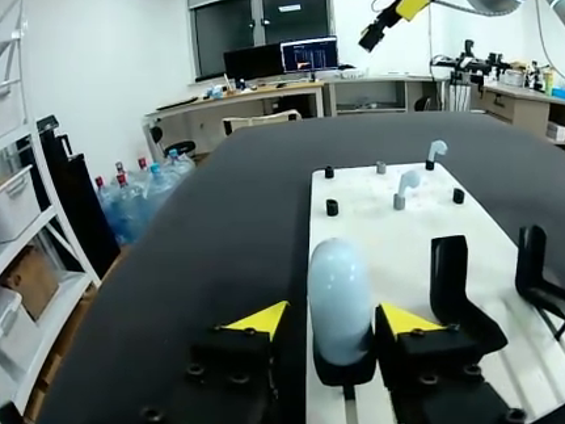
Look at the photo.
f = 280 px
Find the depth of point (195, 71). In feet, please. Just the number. 8.8
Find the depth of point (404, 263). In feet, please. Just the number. 0.6
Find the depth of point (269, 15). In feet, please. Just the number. 7.7
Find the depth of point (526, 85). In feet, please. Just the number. 5.1
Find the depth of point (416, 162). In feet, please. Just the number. 1.1
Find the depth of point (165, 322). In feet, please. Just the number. 0.6
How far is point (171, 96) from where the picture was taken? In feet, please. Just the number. 8.8
